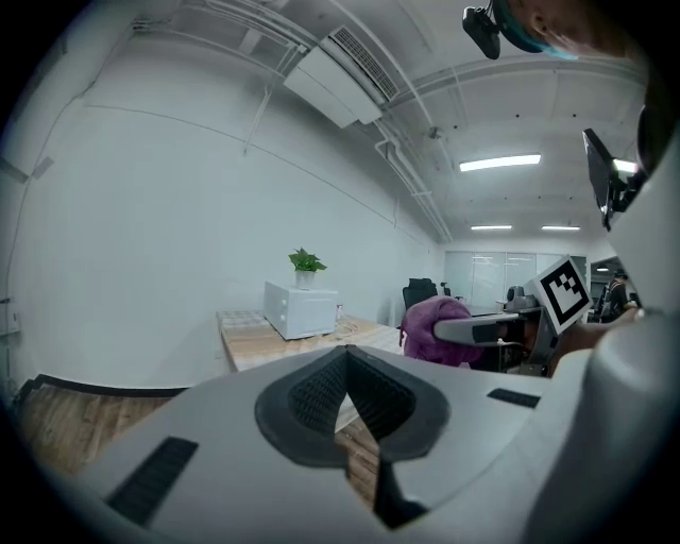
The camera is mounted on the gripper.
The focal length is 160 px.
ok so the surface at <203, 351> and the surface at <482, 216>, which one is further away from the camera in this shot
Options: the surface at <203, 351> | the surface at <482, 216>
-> the surface at <482, 216>
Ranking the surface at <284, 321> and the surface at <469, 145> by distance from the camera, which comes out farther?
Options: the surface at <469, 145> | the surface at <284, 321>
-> the surface at <469, 145>
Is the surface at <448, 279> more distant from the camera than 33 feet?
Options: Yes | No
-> No
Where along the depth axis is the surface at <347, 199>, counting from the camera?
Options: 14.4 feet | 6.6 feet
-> 6.6 feet
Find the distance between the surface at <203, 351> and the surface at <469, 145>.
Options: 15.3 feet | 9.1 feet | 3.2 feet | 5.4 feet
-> 15.3 feet
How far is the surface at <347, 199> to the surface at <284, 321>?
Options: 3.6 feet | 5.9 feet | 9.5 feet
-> 5.9 feet
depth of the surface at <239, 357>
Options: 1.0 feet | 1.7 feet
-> 1.7 feet
